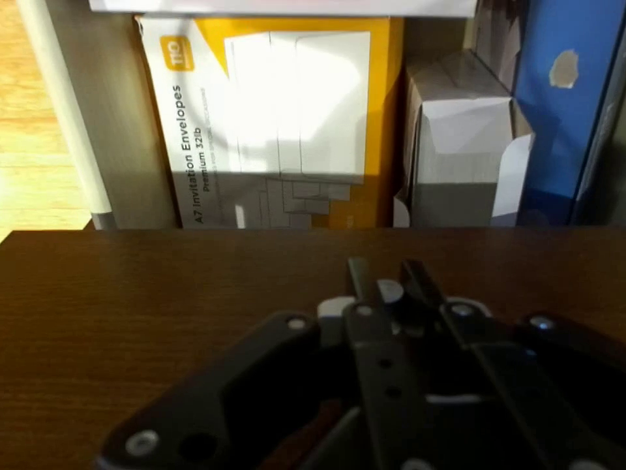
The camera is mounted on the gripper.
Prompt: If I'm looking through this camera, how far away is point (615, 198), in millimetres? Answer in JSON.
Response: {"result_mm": 272}

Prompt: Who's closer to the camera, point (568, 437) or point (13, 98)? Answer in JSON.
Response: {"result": "point (568, 437)"}

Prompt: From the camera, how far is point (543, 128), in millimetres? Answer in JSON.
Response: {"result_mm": 250}

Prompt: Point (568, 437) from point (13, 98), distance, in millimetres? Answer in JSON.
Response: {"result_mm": 1424}

